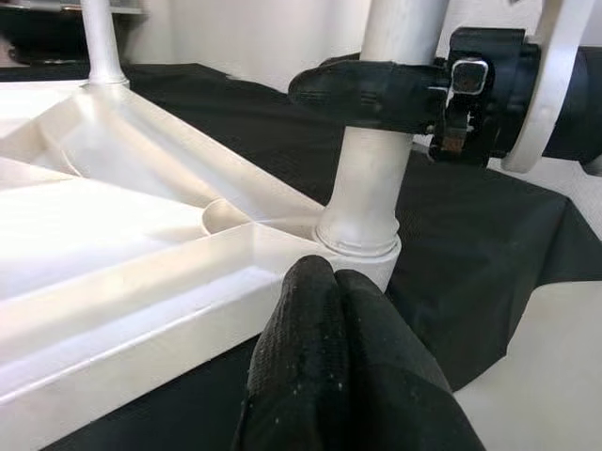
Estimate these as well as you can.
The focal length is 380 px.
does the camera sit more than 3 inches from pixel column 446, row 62 yes
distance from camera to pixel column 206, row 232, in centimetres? approximately 22.8 centimetres
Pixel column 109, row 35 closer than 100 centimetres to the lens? yes
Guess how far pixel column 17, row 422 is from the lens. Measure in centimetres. approximately 13.0 centimetres
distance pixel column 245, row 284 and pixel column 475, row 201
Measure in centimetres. approximately 28.8 centimetres
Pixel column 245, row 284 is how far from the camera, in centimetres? approximately 20.3 centimetres
